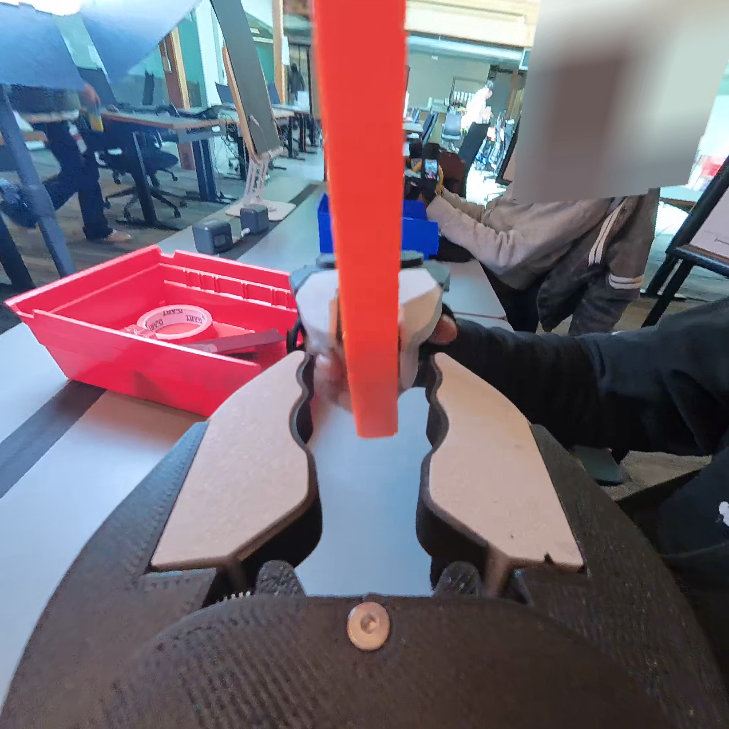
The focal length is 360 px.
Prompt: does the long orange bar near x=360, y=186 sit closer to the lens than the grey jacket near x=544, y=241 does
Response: Yes.

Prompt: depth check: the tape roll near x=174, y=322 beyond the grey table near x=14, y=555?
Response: Yes.

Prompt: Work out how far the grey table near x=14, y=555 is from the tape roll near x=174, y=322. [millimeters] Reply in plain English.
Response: Measured in 3D, the distance from the grey table near x=14, y=555 to the tape roll near x=174, y=322 is 354 mm.

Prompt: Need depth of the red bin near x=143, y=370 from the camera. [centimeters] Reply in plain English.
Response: Relative to the camera, the red bin near x=143, y=370 sits at a depth of 37.7 cm.

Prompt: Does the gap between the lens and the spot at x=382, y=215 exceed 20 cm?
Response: No.

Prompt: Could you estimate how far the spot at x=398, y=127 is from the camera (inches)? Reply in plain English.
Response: The spot at x=398, y=127 appears at a camera distance of 3.4 in.

